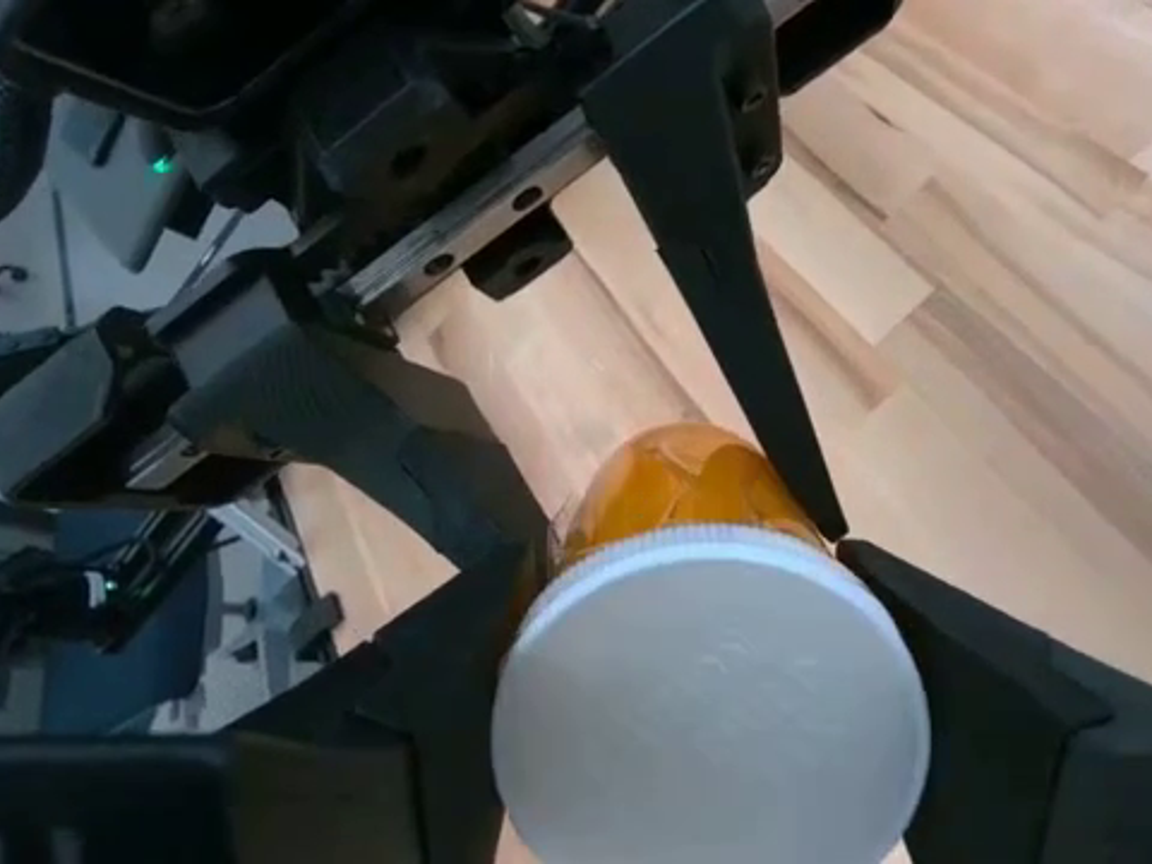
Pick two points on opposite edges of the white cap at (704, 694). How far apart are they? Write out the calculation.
Physical span ≈ 4.1 cm
Edge pixels: (498, 694), (922, 694)
Span in the image = 922 - 498 = 424 px
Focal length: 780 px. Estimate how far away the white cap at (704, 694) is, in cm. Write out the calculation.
Depth = focal length · physical span / span in the image = 780 · 4.1 / 424 = 7.5 cm
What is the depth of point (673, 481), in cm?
10.0
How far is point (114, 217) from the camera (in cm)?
87.6
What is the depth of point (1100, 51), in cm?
37.7
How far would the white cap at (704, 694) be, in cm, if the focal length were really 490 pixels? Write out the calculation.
Depth = focal length · physical span / span in the image = 490 · 4.1 / 424 = 4.7 cm
